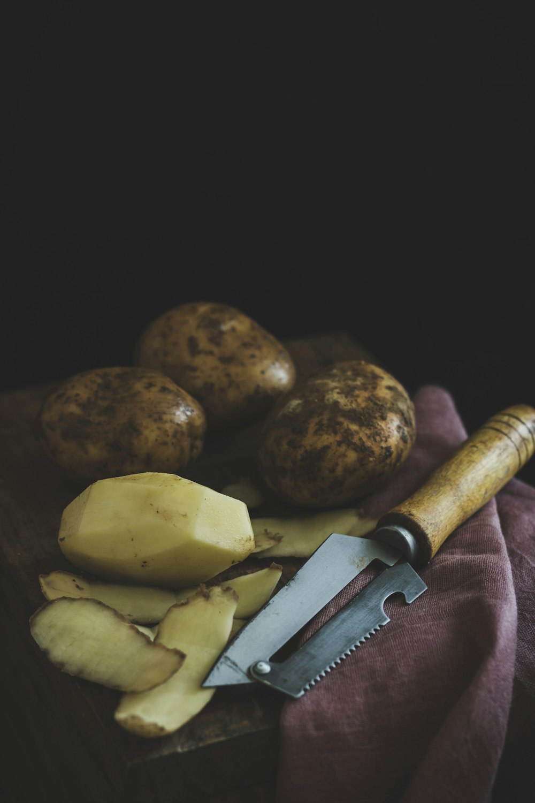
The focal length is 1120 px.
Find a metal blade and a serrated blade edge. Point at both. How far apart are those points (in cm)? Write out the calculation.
Metal blade: at (297, 605), depth ≈ 45.8 cm
Serrated blade edge: at (342, 633), depth ≈ 44.7 cm
Gap across the image ≈ 2.0 cm
Depth gap = 45.8 - 44.7 = 1.1 cm
Distance = √(gap across the image² + depth gap²) = √(2.0² + 1.1²) = 2.3 cm
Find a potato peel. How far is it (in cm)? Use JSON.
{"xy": [102, 645], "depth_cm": 43.6}
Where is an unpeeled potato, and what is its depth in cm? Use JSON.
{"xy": [121, 423], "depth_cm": 52.0}
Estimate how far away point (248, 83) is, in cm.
70.2
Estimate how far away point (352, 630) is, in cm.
44.9
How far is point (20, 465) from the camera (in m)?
0.578
